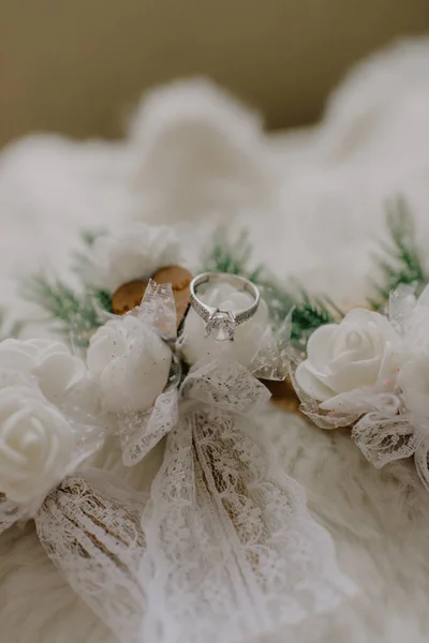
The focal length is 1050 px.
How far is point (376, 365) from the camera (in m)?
0.297
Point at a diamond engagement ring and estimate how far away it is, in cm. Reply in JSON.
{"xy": [218, 315], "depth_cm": 29.9}
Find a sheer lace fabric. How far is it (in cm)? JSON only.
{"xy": [230, 527], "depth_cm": 29.0}
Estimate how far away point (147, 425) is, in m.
0.297
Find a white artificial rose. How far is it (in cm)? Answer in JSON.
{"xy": [349, 359], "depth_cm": 29.7}
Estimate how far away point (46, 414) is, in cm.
27.9
